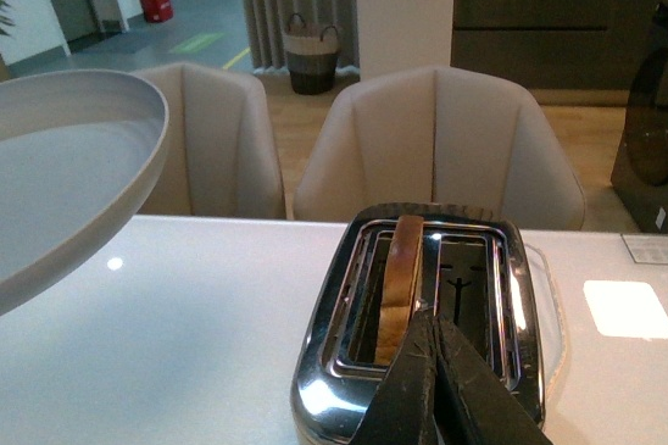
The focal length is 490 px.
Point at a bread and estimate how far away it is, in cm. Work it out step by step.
Location: (399, 276)
Edge pixels: (383, 286), (414, 291)
Apparent size = sqrt((414 - 383)^2 + (291 - 286)^2) = 31 px
Physical size ≈ 2.1 cm
Depth = focal length * physical size / apparent size = 490 * 2.1 / 31 = 33.2 cm
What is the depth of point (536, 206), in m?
0.846
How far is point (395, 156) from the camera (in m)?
0.895
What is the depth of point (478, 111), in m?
0.874
